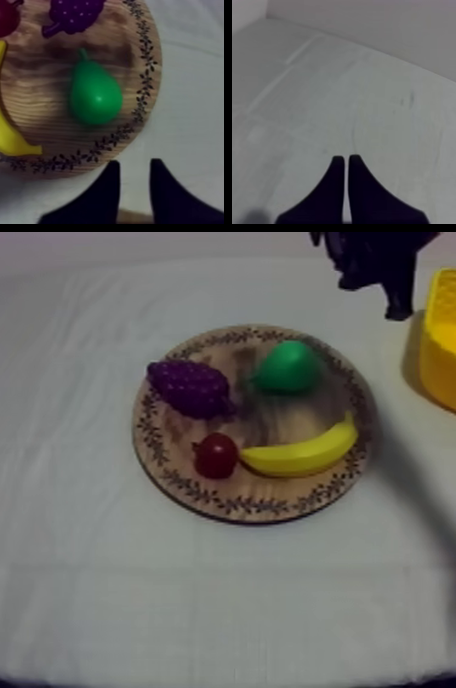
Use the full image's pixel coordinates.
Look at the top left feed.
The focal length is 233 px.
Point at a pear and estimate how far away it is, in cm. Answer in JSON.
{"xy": [94, 98], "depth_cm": 24.4}
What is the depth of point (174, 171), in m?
0.37
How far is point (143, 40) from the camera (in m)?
0.31
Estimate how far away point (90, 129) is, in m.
0.29
